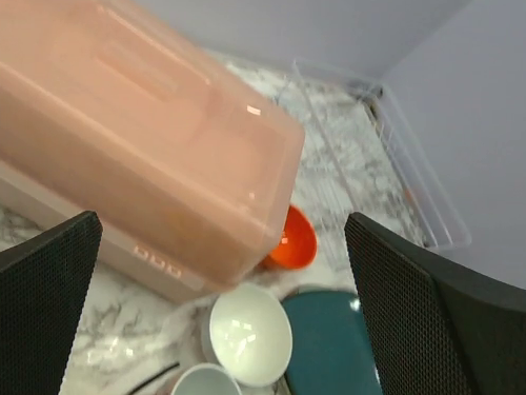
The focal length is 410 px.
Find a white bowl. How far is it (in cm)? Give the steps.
Position in the image: (247, 336)
Endpoints: (213, 307), (288, 362)
Size in the image = sqrt((288 - 213)^2 + (362 - 307)^2) = 93 px
Actual size: about 11.3 cm
Distance from the camera = focal length * actual size / size in the image = 410 * 11.3 / 93 = 49.8 cm
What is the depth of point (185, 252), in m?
0.418
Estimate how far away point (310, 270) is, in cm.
68.4
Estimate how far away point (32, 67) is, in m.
0.344
